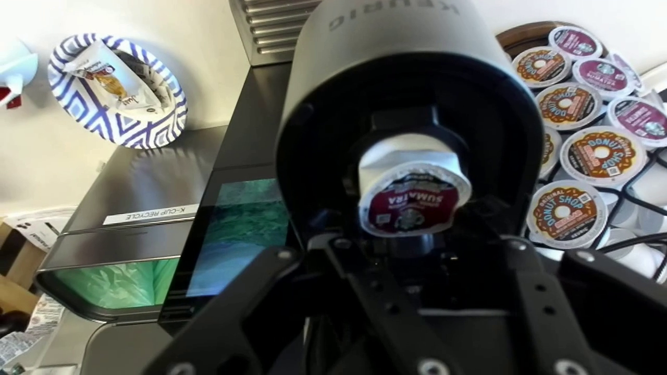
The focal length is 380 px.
The small white cup seen at (416, 200) appears at a camera distance of 0.163 metres.
From the lens, the coffee maker seen at (391, 31) is about 0.147 metres away.
The camera is separated from the spot at (651, 292) by 0.101 metres.
Of the spot at (170, 203) and the spot at (368, 280), the more distant from the viewpoint is the spot at (170, 203).
